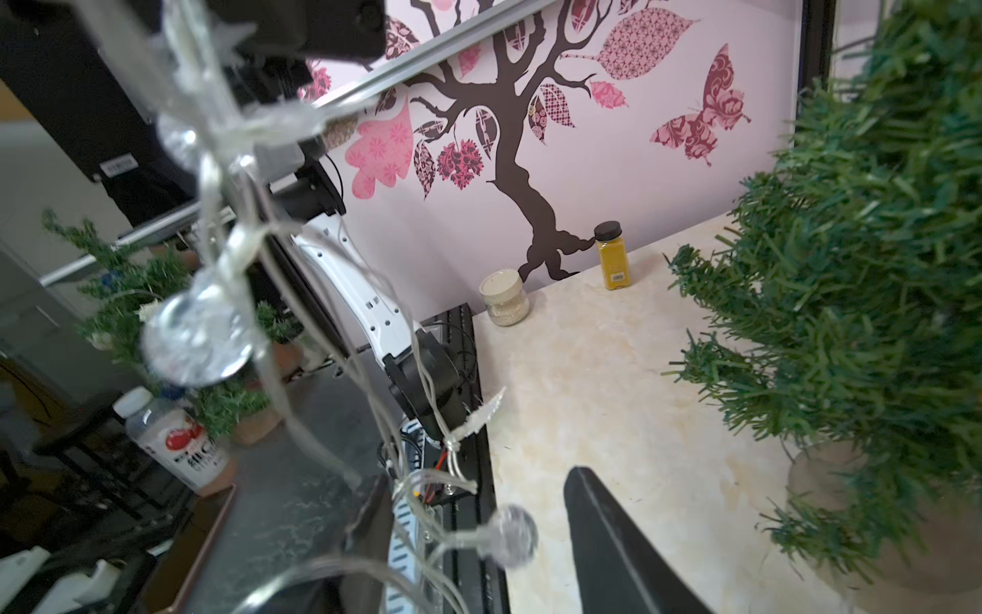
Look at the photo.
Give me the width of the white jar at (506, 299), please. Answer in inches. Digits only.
2.9

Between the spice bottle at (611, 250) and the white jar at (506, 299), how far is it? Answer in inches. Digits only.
7.7

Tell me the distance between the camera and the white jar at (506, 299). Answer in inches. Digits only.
24.4

